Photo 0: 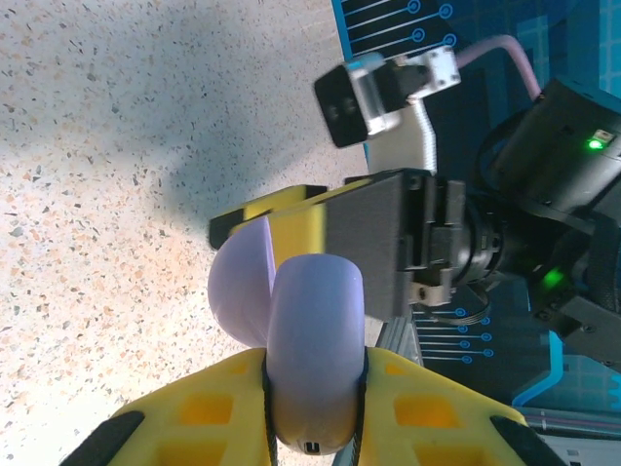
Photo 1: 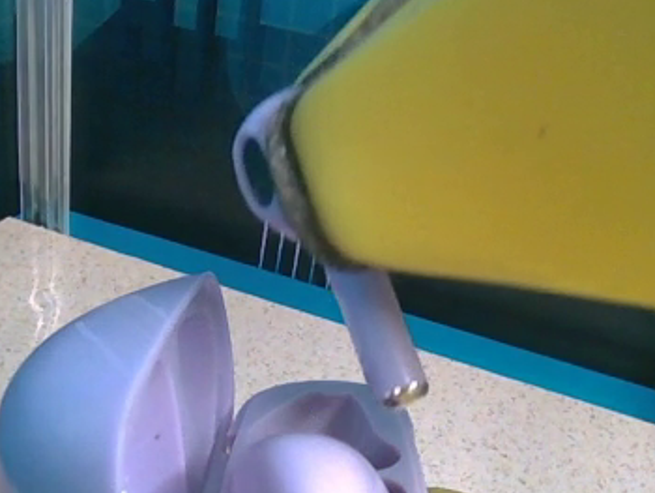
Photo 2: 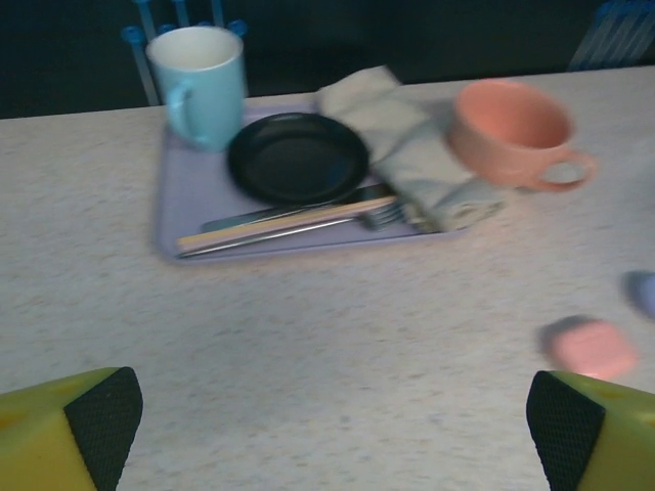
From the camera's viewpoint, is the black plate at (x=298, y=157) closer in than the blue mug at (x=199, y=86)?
No

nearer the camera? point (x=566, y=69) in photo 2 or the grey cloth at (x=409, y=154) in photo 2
The grey cloth at (x=409, y=154) in photo 2

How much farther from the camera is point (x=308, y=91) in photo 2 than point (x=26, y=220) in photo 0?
381 mm

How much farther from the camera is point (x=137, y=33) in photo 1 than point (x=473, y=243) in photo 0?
494 mm

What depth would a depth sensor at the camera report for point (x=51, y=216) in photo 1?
Around 785 mm

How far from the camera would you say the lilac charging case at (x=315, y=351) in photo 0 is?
Around 70 mm

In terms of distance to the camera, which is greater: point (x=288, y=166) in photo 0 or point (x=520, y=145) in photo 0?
Point (x=288, y=166) in photo 0

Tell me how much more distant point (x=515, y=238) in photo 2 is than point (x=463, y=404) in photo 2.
Around 101 mm

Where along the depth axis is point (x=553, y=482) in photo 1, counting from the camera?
Around 516 mm

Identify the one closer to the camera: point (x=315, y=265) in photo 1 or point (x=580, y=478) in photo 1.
Point (x=580, y=478) in photo 1

